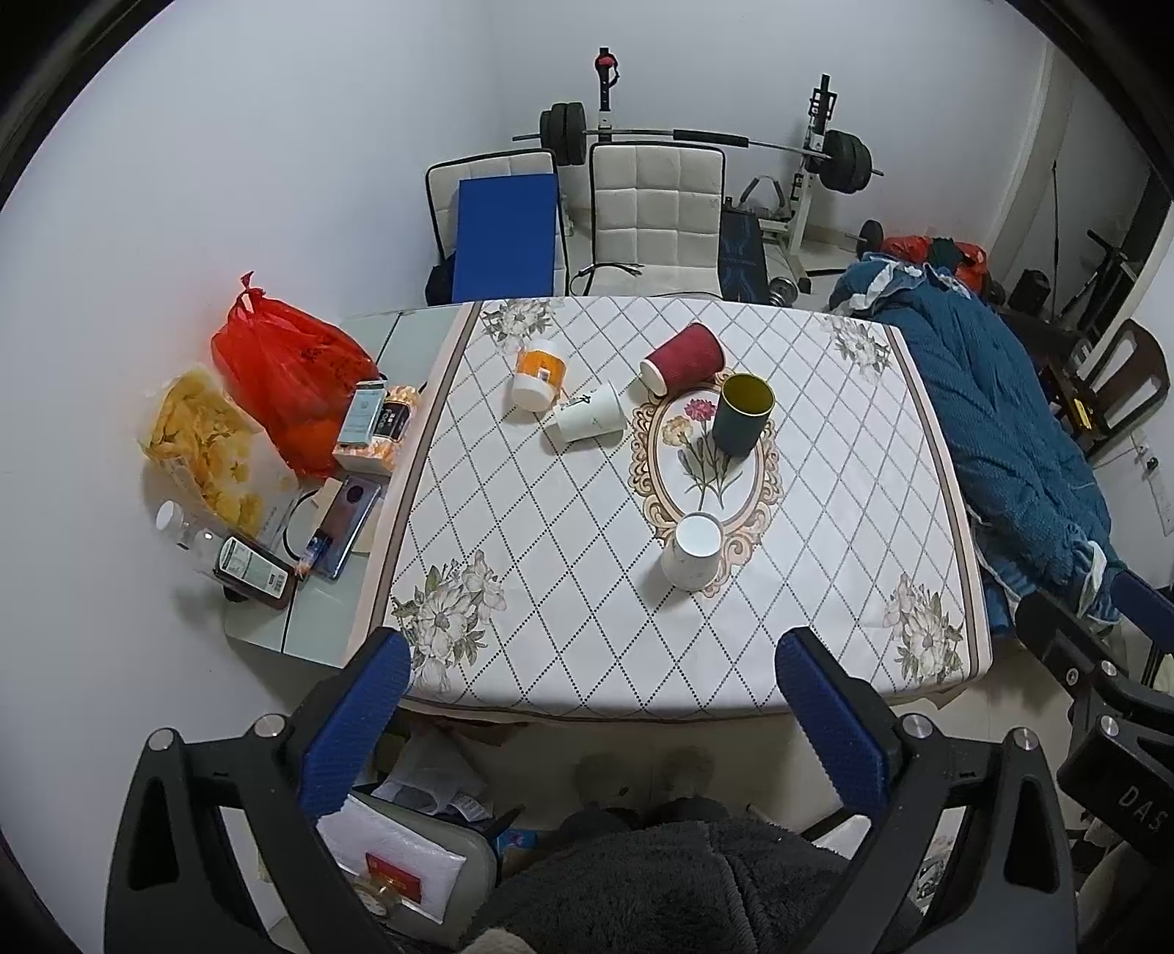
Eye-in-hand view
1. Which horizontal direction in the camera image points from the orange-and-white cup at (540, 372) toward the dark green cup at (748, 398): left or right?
right
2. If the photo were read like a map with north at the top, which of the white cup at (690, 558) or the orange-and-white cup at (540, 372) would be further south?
the white cup
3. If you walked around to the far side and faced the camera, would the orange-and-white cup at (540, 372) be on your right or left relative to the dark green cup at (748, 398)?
right
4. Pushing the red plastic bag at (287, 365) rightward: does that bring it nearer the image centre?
yes
